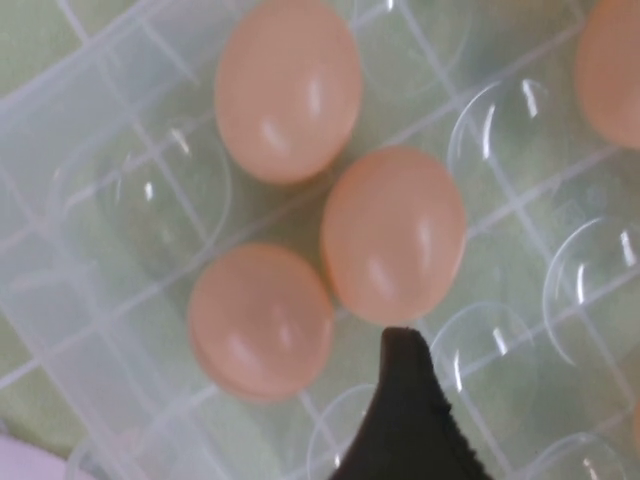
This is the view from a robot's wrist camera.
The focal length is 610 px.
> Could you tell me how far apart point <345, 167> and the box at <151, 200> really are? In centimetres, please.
approx 6.7 cm
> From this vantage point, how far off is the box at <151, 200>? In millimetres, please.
Close to 208 mm.
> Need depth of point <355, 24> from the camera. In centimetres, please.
The depth is 20.1 cm.
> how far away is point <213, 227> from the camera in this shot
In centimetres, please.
20.7 cm from the camera.
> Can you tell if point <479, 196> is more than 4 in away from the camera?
yep
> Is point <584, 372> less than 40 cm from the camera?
yep
